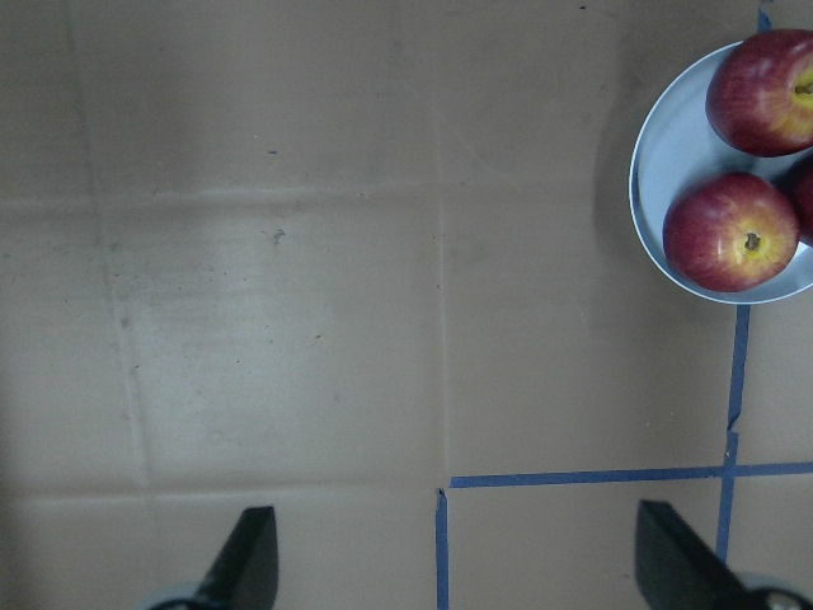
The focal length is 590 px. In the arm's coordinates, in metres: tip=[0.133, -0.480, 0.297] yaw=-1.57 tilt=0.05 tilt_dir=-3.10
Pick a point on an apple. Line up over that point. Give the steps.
Apple: pixel (732, 228)
Going straight down, the gripper lands at: (426, 323)
Gap right in the image ~ 0.191 m
Gap up in the image ~ 0.070 m
Image right, in the arm's axes = (cos(yaw), sin(yaw)) = (cos(-1.57), sin(-1.57)) = (0.001, -1.000)
Image up, in the arm's axes = (-sin(yaw), cos(yaw)) = (1.000, 0.001)
Move = gap right * image right + gap up * image up = 0.191 * (0.001, -1.000) + 0.070 * (1.000, 0.001) = (0.070, -0.191) m
Goal = tip + move = (0.133, -0.480) + (0.070, -0.191) = (0.203, -0.671) m
Length of the move = sqrt(0.070**2 + (-0.191)**2) = 0.203 m
Already lined up (within 0.02 m)? 0.203 >= 0.02, so no
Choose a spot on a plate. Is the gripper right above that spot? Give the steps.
Plate: pixel (678, 151)
Going straight down, the gripper lands at: (426, 323)
Gap right in the image ~ 0.182 m
Gap up in the image ~ 0.123 m
Image right, in the arm's axes = (cos(yaw), sin(yaw)) = (cos(-1.57), sin(-1.57)) = (0.001, -1.000)
Image up, in the arm's axes = (-sin(yaw), cos(yaw)) = (1.000, 0.001)
Move = gap right * image right + gap up * image up = 0.182 * (0.001, -1.000) + 0.123 * (1.000, 0.001) = (0.123, -0.182) m
Goal = tip + move = (0.133, -0.480) + (0.123, -0.182) = (0.256, -0.662) m
Length of the move = sqrt(0.123**2 + (-0.182)**2) = 0.220 m
Lined up (within 0.02 m)? 0.220 >= 0.02, so no
